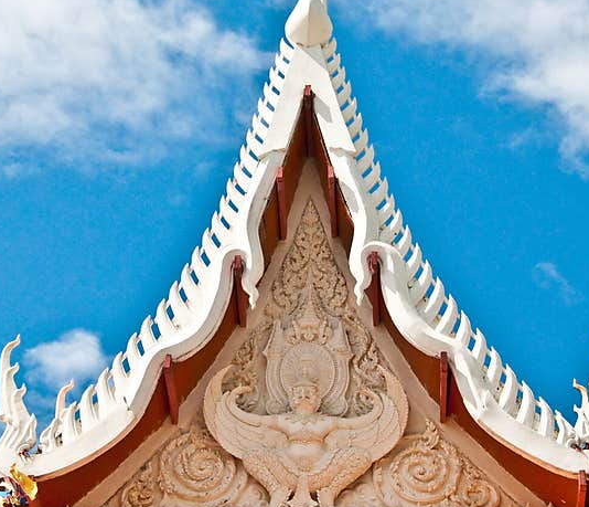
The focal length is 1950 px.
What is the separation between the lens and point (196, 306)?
14575mm

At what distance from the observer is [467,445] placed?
46.4 feet

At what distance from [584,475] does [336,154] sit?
3.51 meters

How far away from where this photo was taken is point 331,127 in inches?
605

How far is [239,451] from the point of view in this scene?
14.2 meters

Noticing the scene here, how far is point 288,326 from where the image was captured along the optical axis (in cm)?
1494

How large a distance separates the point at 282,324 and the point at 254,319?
0.22 m

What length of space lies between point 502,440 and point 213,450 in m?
2.15

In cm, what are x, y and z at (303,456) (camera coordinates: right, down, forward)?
(7, 146, 1401)

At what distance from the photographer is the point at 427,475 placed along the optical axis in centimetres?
1404

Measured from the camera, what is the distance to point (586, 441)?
528 inches

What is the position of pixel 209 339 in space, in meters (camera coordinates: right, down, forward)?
(-0.63, 0.63, 14.39)

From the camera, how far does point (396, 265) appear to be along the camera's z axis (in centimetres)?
1460

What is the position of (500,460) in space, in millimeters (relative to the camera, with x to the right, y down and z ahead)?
(1470, 1474, 13948)

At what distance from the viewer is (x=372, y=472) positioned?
14112 millimetres

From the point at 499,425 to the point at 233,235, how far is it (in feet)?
8.45

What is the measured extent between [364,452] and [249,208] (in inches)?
82.5

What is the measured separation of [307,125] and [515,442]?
342cm
